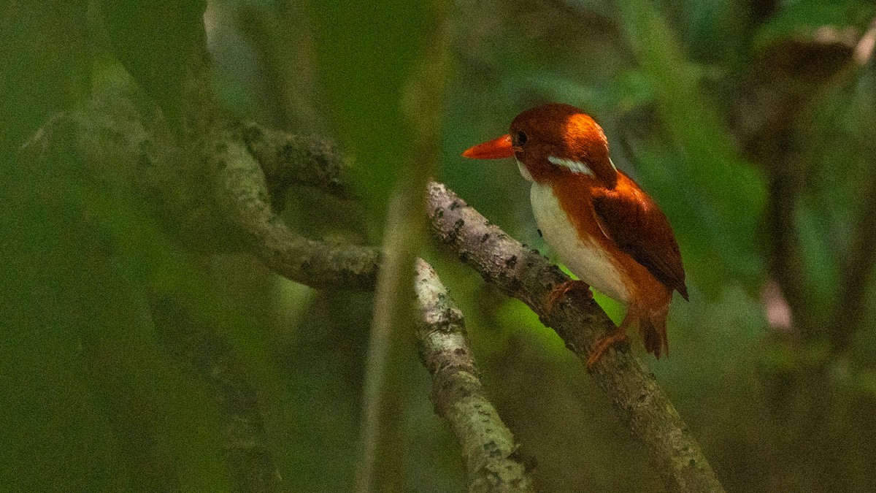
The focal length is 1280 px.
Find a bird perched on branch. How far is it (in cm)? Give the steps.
Location: (594, 219)
Opposite edges: (525, 112), (667, 351)
Size in the image = √((667 − 525)² + (351 − 112)²) = 278 px
Physical size ≈ 10.6 cm
Depth = focal length × physical size ÷ size in the image = 1280 × 10.6 ÷ 278 = 48.8 cm
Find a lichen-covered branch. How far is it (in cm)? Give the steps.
Location: (465, 393)
Opposite edges: (416, 265), (504, 491)
Size in the image = √((504 − 416)² + (491 − 265)²) = 243 px
Physical size ≈ 8.0 cm
Depth = focal length × physical size ÷ size in the image = 1280 × 8.0 ÷ 243 = 42.1 cm
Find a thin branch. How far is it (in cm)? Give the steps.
Location: (272, 229)
Opposite edges: (211, 161), (372, 288)
Size in the image = √((372 − 211)² + (288 − 161)²) = 205 px
Physical size ≈ 7.5 cm
Depth = focal length × physical size ÷ size in the image = 1280 × 7.5 ÷ 205 = 46.8 cm
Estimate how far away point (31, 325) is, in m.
0.264
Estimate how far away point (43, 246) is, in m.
0.266
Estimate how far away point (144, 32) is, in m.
0.258
